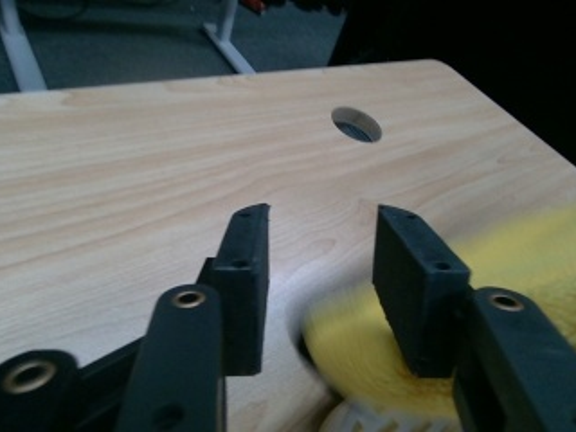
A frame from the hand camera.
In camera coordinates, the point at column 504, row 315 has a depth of 6.4 centimeters.
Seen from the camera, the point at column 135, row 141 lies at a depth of 25.4 centimeters.
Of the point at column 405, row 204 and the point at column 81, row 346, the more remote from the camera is the point at column 405, row 204.
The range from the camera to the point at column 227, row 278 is 7.4 centimeters.
